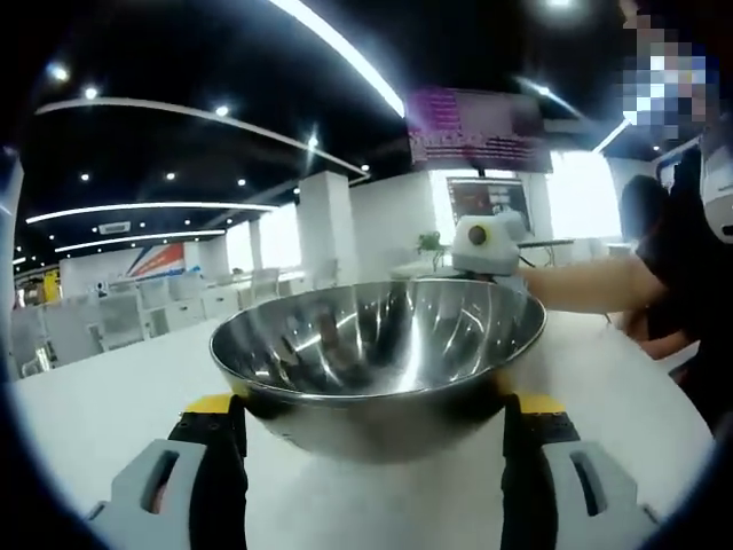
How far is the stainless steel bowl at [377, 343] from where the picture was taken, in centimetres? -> 21.4 centimetres.
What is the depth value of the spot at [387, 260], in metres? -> 4.691 metres.
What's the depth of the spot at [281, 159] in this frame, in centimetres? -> 350.0 centimetres.
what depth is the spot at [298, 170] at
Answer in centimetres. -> 409.8 centimetres.
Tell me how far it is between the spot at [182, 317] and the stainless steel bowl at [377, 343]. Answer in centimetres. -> 218.5 centimetres.
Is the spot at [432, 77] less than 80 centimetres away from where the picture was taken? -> No.
